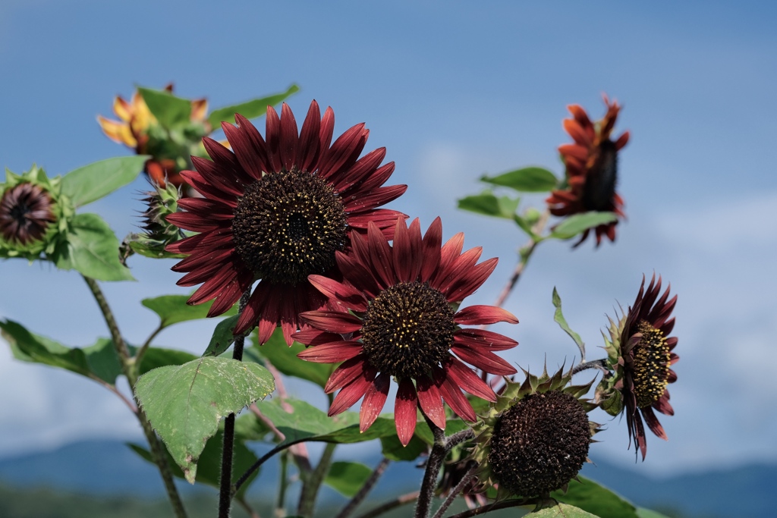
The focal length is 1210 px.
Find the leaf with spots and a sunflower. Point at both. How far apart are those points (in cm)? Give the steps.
Leaf with spots: at (197, 401), depth ≈ 50.2 cm
Sunflower: at (278, 215), depth ≈ 55.6 cm
Difference in the image plane ≈ 8.4 cm
Depth difference = 55.6 − 50.2 = 5.4 cm
Straight-line distance = √(difference in the image plane² + depth difference²) = √(8.4² + 5.4²) = 10.0 cm
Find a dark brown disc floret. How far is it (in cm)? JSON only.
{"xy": [289, 226], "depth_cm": 55.6}
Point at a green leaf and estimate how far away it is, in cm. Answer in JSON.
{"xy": [322, 424], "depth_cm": 67.6}
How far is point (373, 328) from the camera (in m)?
0.536
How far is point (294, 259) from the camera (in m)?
0.552
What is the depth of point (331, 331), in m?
0.529
